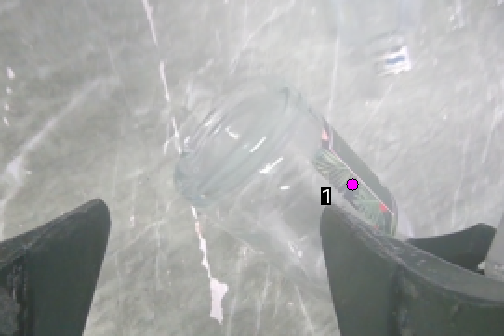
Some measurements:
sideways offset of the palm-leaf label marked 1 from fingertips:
Right: 3 inches
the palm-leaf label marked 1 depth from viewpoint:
8 inches
